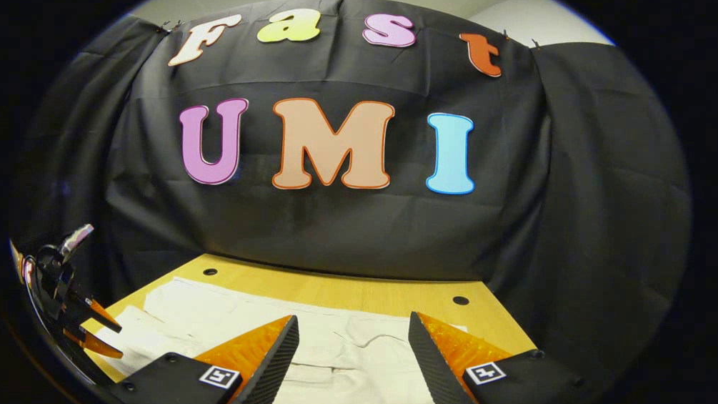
Q: Compared with the spot at (x=268, y=141), is the trousers at (x=336, y=379) farther from the camera?
A: No
B: Yes
A: A
Q: In terms of distance to the camera, which is greater: the spot at (x=263, y=116) or the spot at (x=224, y=307)?
A: the spot at (x=263, y=116)
B: the spot at (x=224, y=307)
A: A
Q: What's the depth of the table at (x=351, y=290) in this frame?
A: 30 cm
B: 14 cm
C: 143 cm
D: 66 cm
A: D
Q: What's the camera's distance to the spot at (x=242, y=209)?
A: 151 cm
B: 69 cm
A: B
Q: i need the depth for the spot at (x=194, y=334)
A: 33 cm
B: 21 cm
A: A
